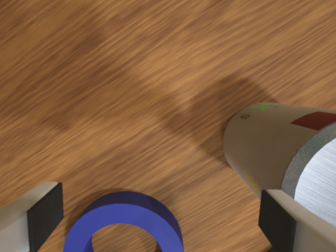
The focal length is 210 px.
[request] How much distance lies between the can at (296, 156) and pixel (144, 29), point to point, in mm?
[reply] 157 millimeters
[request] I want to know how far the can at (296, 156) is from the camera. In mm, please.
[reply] 98 millimeters
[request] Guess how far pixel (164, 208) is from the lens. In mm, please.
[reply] 210 millimeters
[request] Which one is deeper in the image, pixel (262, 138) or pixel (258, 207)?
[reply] pixel (258, 207)
